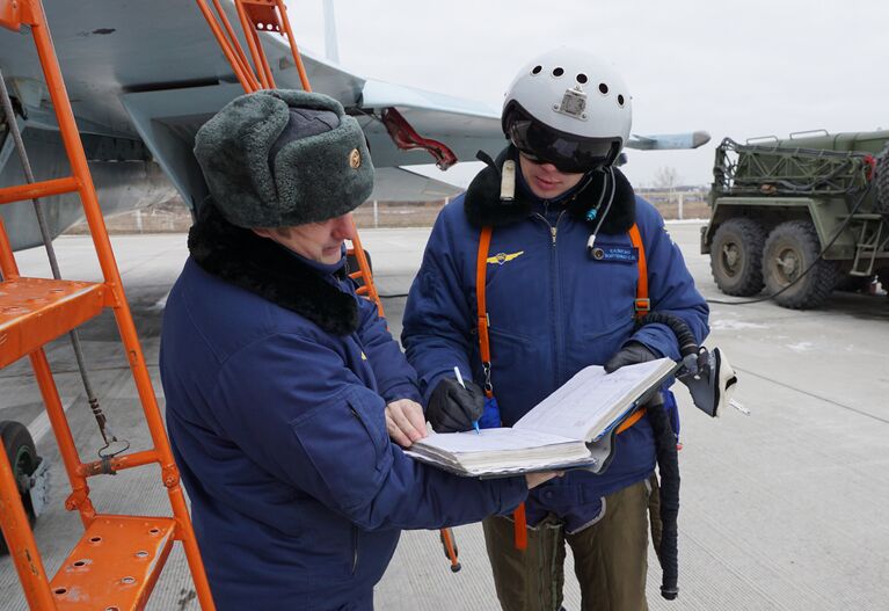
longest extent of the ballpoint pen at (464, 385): 14 centimeters
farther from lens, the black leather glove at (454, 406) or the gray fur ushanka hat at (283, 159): the black leather glove
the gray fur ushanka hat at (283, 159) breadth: 27 centimeters
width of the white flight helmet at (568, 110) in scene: 27 centimeters
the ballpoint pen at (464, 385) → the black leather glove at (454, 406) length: 7 centimeters
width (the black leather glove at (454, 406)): 12 centimeters
